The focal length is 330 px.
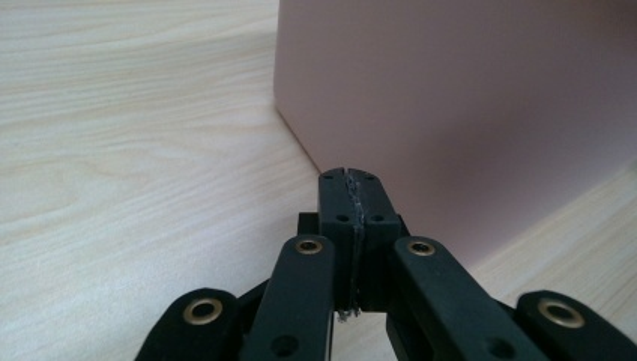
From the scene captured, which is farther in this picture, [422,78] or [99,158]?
[99,158]

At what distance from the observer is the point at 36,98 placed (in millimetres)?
172

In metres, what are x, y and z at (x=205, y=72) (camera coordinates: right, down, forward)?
(-0.073, -0.069, 0.211)

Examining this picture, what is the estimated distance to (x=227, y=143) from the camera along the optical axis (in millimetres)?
178

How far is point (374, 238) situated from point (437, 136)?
3.4 centimetres

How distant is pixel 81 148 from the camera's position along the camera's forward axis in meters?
0.159

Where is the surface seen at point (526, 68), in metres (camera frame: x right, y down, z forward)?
(0.047, -0.025, 0.073)

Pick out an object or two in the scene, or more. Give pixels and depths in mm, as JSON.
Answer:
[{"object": "box", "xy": [466, 97], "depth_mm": 88}]

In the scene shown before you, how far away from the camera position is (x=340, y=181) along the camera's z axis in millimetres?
103

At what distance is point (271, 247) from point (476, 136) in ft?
0.314

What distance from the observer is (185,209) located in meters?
0.149

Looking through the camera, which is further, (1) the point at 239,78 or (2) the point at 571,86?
(1) the point at 239,78

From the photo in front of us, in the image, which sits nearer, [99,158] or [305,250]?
[305,250]

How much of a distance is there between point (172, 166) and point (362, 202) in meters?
0.113

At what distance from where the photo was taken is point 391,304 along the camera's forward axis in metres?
0.079

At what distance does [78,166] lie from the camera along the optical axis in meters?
0.152

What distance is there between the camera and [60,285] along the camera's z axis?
121 mm

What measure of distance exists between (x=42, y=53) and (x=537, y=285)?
302 mm
